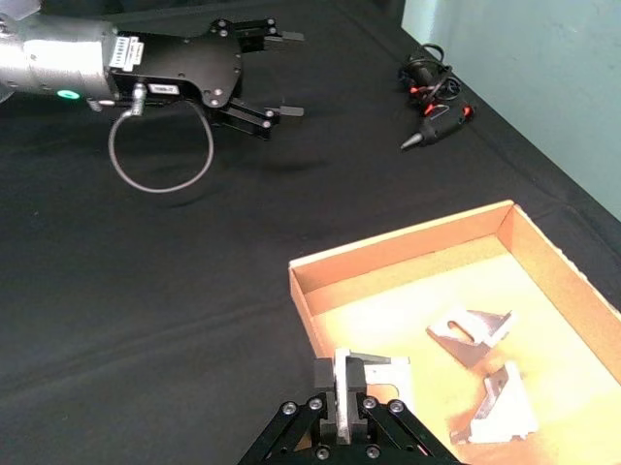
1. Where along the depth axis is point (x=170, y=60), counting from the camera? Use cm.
29.0 centimetres
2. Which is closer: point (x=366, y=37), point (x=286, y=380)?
Point (x=286, y=380)
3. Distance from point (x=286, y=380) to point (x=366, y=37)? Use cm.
52.6 centimetres
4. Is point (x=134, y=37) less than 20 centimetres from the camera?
No
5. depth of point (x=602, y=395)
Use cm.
26.5 centimetres
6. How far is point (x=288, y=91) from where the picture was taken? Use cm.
48.4 centimetres
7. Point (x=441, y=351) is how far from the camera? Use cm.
28.0 centimetres
